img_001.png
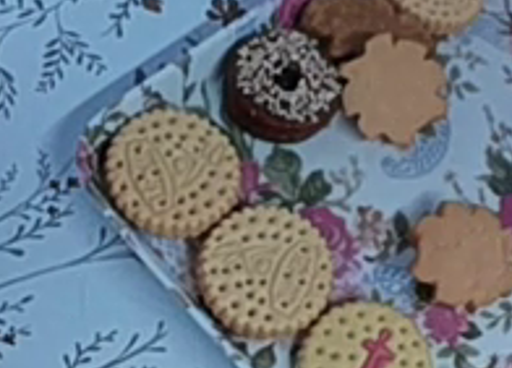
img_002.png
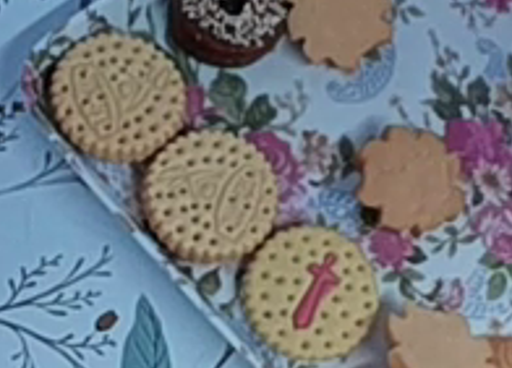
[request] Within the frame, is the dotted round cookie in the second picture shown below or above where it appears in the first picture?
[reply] above
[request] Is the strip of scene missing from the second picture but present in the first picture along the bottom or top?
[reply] top
